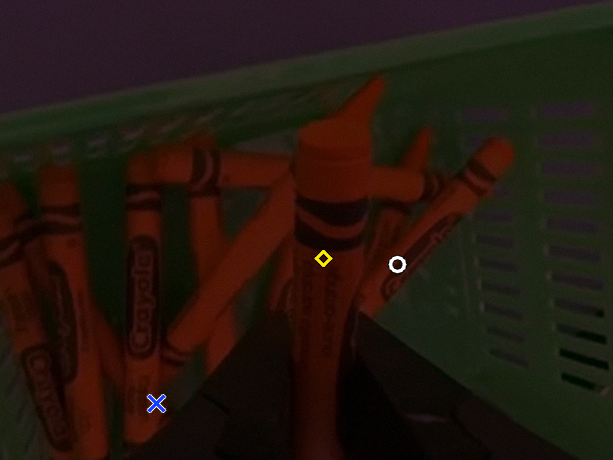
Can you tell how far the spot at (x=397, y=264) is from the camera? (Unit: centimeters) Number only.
16.1
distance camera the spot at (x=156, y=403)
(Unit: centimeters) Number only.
14.6
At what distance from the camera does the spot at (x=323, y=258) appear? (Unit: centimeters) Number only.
7.8
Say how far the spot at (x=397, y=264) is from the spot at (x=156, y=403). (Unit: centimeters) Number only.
6.7
